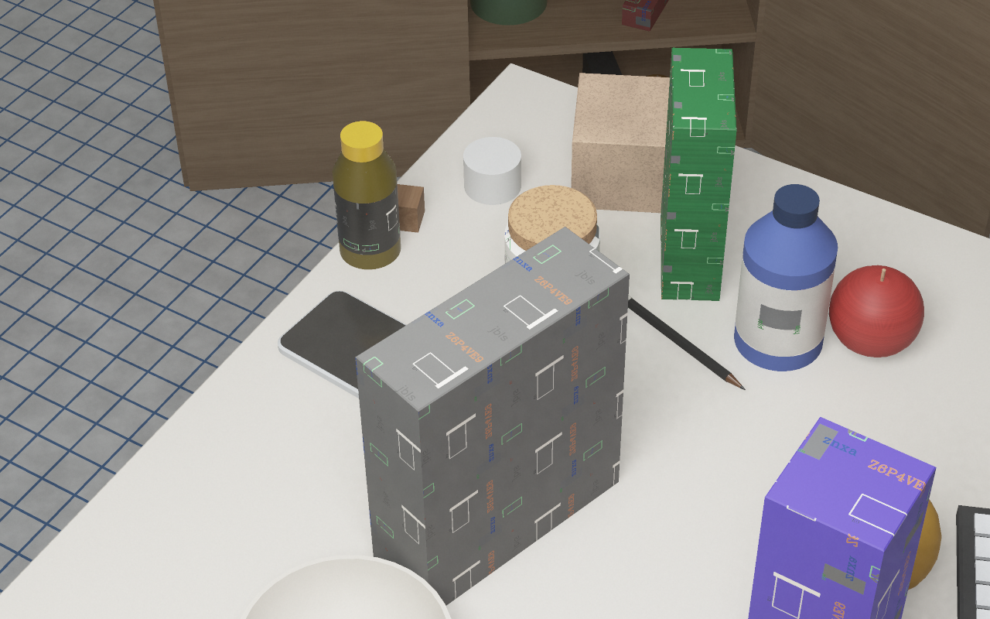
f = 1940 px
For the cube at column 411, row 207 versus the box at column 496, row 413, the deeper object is the cube.
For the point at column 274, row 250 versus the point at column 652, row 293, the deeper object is the point at column 274, row 250.
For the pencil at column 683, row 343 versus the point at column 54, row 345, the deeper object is the point at column 54, row 345.
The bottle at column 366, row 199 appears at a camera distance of 1.39 meters.
